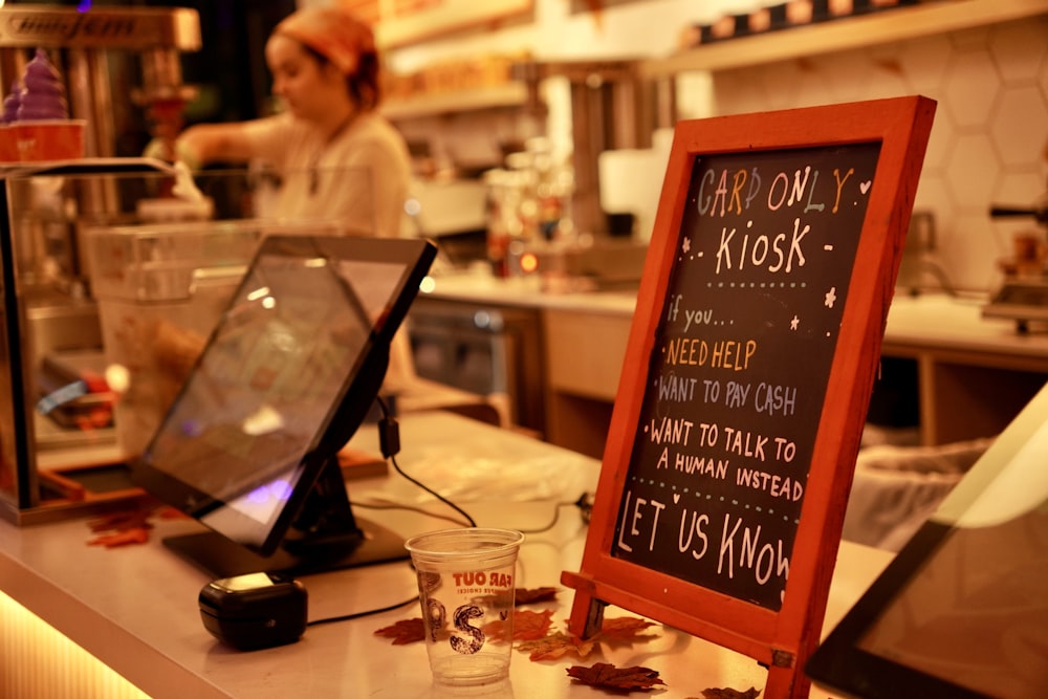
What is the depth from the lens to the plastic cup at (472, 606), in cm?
97.9
